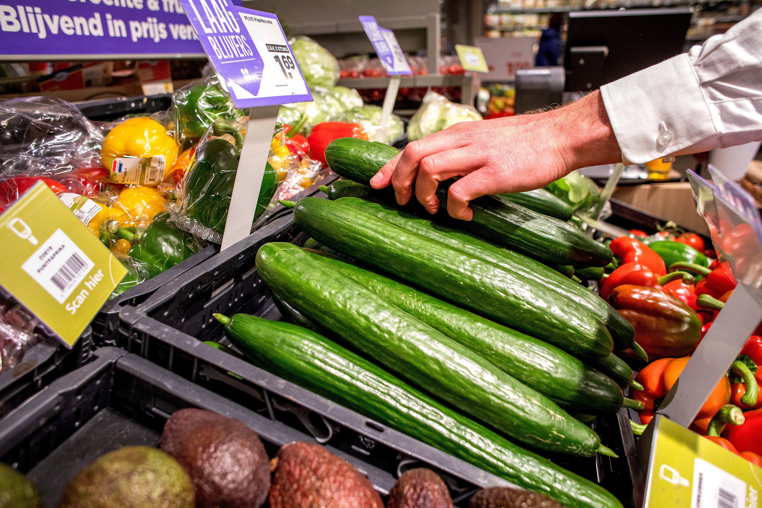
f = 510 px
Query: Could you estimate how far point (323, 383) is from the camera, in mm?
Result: approx. 354 mm
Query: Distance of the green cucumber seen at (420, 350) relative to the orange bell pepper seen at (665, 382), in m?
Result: approx. 0.237 m
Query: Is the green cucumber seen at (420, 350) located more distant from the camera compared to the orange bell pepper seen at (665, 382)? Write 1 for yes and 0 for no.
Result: 0
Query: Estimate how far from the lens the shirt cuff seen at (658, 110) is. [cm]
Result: approx. 40.4 cm
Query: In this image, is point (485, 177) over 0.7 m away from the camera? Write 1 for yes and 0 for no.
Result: 0
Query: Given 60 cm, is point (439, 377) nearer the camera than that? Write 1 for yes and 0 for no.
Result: 1
